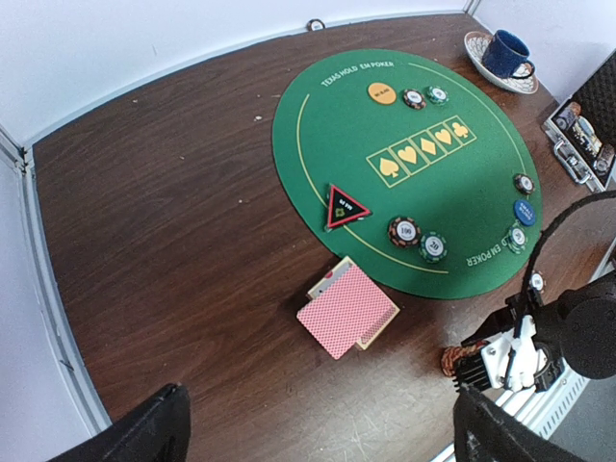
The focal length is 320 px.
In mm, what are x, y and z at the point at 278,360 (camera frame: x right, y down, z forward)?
(-42, 135, 346)

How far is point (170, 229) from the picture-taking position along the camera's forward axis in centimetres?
37.8

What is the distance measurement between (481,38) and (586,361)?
30.59 inches

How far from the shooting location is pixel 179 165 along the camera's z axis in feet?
1.347

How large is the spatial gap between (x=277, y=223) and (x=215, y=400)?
0.225m

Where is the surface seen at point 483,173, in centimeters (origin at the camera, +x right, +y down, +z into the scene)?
(27.9, -11.2, 48.3)

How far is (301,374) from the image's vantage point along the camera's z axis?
343 mm

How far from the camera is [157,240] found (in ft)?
1.218

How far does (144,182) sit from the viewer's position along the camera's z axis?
1.295ft

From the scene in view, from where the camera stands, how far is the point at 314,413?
1.082 ft

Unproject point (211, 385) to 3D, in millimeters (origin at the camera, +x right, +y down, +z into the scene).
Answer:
(-117, 161, 324)

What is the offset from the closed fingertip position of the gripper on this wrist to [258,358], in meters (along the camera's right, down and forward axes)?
(-0.066, 0.079, 0.250)

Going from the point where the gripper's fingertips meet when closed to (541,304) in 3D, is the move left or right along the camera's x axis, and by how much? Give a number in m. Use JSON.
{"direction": "right", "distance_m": 0.225}

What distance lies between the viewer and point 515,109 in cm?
57.4

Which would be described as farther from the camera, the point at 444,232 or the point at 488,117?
the point at 488,117

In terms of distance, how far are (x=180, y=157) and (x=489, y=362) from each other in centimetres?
43.7

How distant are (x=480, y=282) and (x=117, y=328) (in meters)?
0.478

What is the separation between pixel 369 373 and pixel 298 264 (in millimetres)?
156

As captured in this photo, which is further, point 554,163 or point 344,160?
point 554,163

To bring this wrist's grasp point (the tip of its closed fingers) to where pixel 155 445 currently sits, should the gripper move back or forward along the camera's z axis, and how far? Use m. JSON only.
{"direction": "back", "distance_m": 0.021}

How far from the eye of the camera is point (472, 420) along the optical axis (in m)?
0.079

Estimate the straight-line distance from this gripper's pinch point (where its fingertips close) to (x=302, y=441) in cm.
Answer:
28.2

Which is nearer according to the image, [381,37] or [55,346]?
[55,346]

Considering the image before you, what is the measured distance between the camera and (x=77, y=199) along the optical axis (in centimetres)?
37.0

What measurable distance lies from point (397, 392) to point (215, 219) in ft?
1.007
